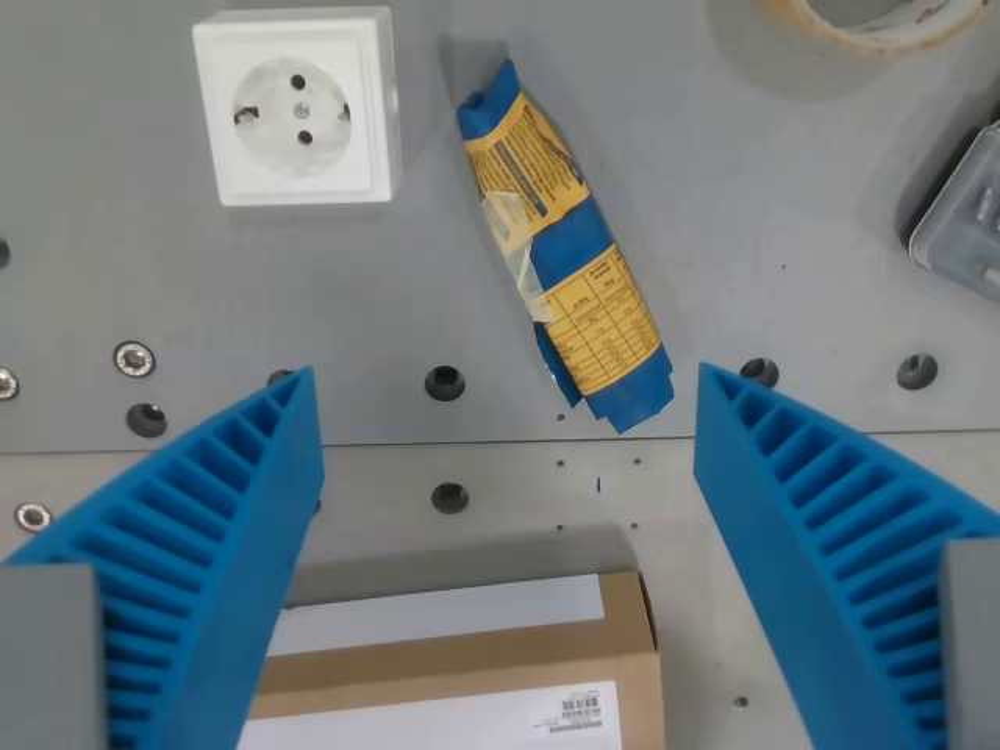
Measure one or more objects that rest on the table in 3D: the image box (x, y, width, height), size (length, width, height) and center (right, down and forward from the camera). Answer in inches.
- white power socket: [194, 6, 208, 200]; [2.5, 2.5, 1.9]; [-2.7, -4.0, 13.7] in
- blue wrapped package: [458, 59, 215, 374]; [5.9, 1.8, 1.3]; [1.0, -1.9, 15.1] in

